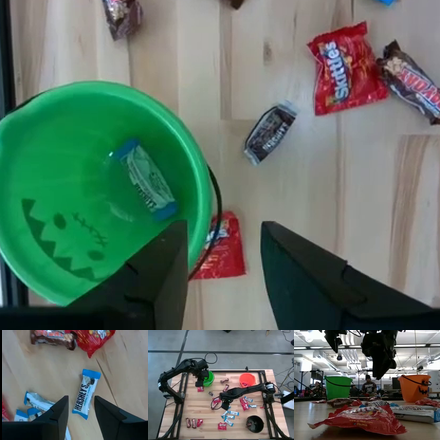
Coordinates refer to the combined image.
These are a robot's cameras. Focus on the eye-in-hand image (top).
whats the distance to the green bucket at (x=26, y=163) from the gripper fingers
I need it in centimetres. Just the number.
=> 22.2
